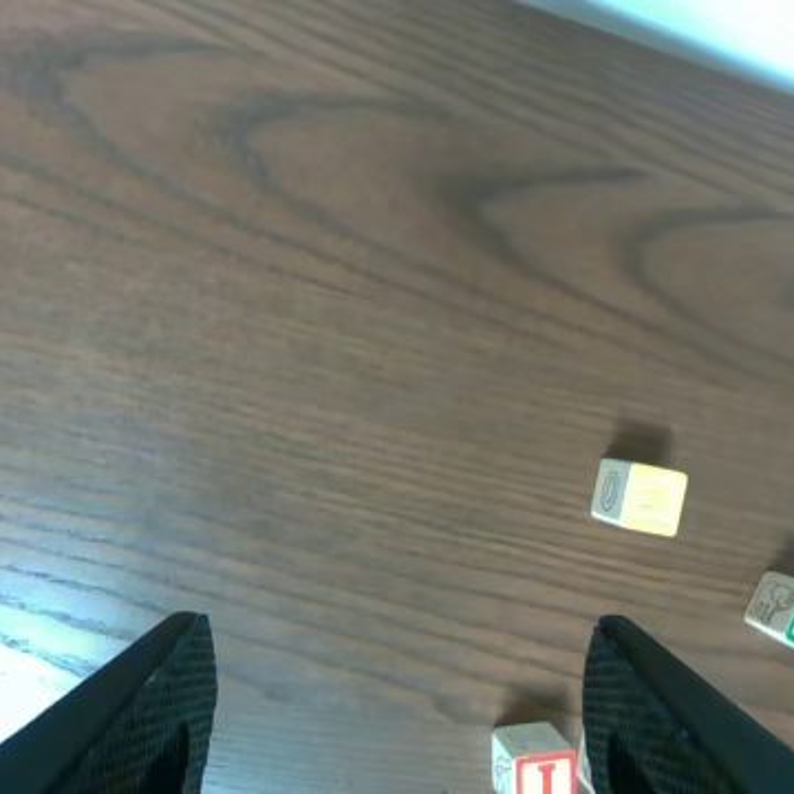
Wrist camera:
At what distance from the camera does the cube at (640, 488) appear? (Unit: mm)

334 millimeters

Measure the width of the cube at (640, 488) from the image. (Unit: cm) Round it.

4 centimeters

